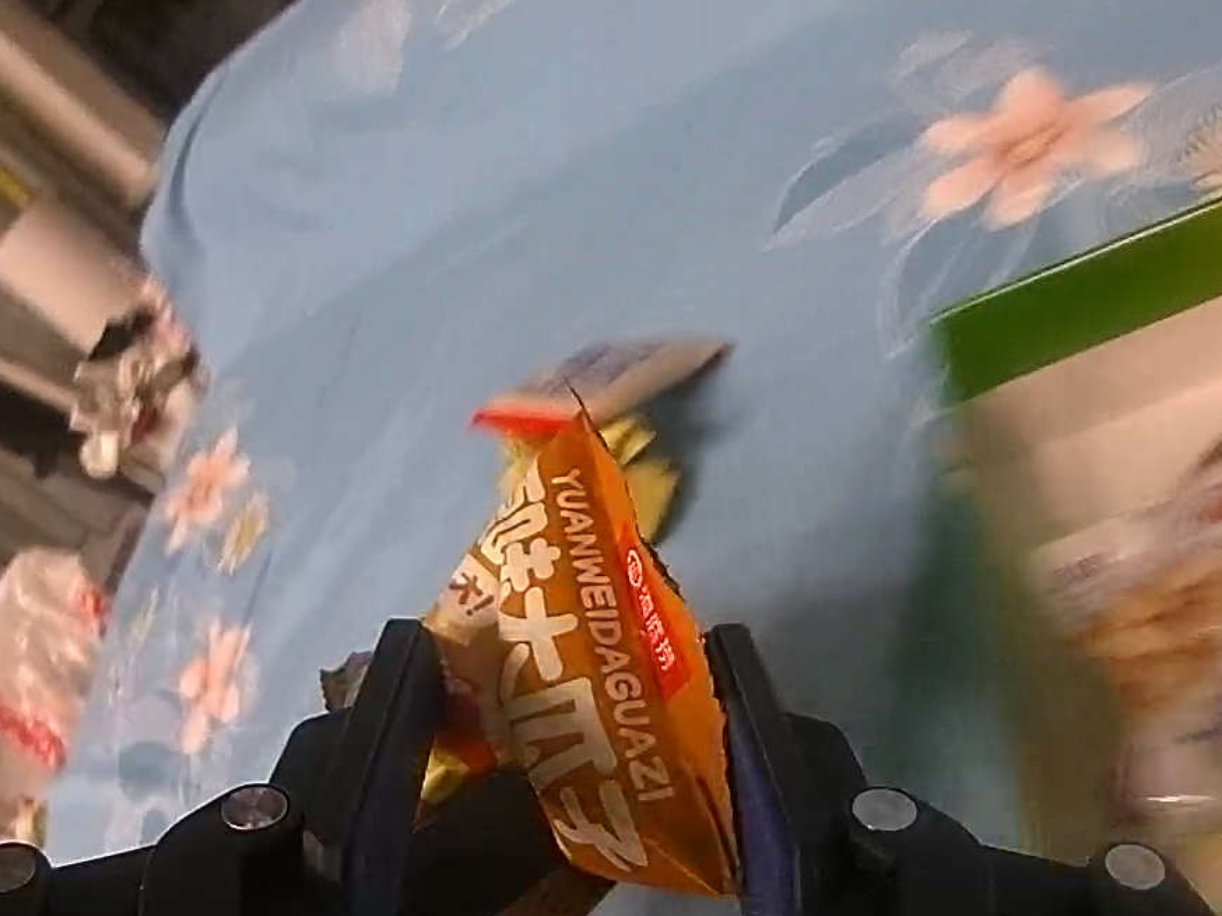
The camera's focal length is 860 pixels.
Prompt: For the orange snack packet at column 559, row 627, is its width over 70 mm? (yes/no)
Response: No.

